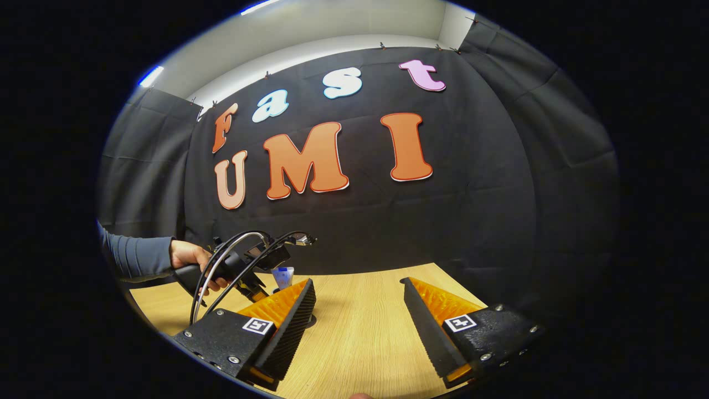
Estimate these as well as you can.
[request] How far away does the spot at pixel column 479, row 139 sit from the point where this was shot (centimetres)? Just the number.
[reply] 52.3
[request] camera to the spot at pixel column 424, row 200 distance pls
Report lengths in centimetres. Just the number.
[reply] 58.6
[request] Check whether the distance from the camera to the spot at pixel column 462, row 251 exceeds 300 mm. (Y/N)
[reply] Y
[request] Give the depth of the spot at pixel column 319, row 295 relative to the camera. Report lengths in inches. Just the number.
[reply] 18.9
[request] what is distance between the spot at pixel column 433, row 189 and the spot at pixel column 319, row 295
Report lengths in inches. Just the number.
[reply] 21.7
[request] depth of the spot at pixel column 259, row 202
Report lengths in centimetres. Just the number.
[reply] 70.4
